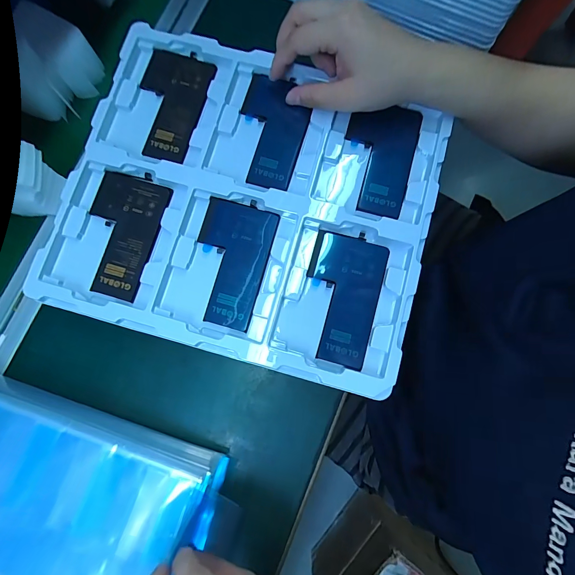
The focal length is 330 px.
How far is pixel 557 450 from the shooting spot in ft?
0.541

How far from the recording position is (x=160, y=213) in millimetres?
302

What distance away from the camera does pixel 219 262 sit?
29.6 centimetres

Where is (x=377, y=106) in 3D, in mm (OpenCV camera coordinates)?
(78, -157, 289)

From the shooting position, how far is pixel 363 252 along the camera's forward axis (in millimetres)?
295

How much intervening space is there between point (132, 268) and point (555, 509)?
0.319 m

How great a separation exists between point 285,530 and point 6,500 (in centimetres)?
22.2

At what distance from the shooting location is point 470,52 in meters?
0.278

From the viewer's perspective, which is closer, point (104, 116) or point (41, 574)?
point (41, 574)

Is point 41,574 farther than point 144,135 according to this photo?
No

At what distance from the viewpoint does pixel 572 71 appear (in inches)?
11.00

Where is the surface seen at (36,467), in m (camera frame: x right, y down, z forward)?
(-0.198, 0.142, 0.263)

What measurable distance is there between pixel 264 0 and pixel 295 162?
26.5 cm

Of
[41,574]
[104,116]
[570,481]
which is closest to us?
[570,481]

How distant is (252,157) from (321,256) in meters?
0.115

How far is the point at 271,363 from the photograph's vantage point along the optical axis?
0.275 m

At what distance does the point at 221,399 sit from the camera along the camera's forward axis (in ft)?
1.010

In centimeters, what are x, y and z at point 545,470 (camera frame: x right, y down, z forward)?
(12.8, 9.1, 16.7)

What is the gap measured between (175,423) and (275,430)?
91 millimetres

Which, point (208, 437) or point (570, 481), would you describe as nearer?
point (570, 481)

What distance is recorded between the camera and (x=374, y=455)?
1.299 feet

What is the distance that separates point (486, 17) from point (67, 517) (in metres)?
0.544

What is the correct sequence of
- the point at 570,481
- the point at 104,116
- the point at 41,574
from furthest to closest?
1. the point at 104,116
2. the point at 41,574
3. the point at 570,481
